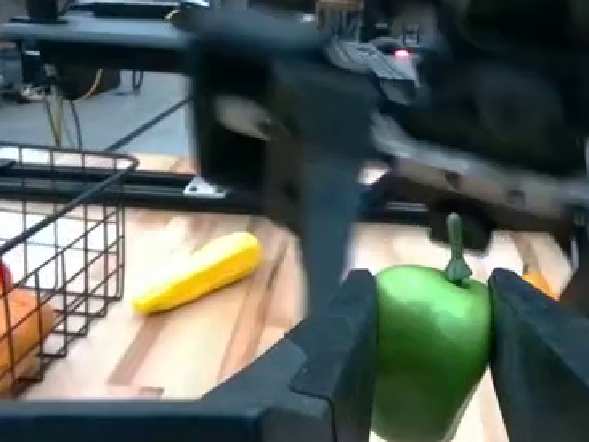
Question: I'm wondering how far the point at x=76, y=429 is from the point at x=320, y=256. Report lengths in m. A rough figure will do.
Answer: 0.08 m

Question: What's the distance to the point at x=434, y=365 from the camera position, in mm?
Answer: 94 mm

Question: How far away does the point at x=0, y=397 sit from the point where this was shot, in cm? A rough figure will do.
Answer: 38 cm

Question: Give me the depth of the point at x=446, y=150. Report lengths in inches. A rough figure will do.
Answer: 6 in

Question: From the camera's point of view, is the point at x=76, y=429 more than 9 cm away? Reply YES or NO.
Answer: NO

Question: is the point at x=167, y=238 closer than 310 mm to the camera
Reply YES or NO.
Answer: NO

